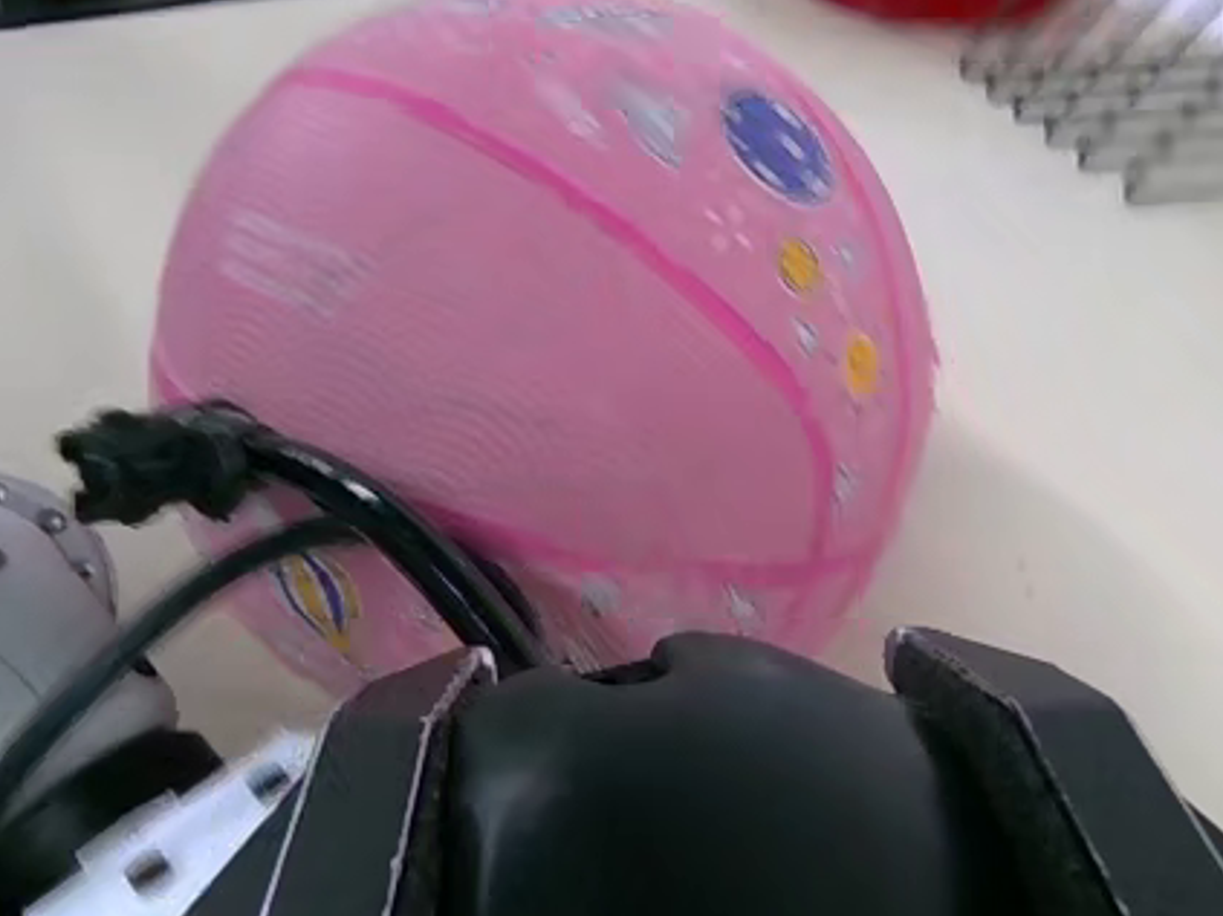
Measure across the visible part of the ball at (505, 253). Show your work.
Real size ≈ 15.7 cm
Endpoints: (260, 97), (899, 504)
Apparent size = √((899 − 260)² + (504 − 97)²) = 758 px
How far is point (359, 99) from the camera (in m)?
0.21
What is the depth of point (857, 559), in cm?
24.6
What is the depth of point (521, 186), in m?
0.20
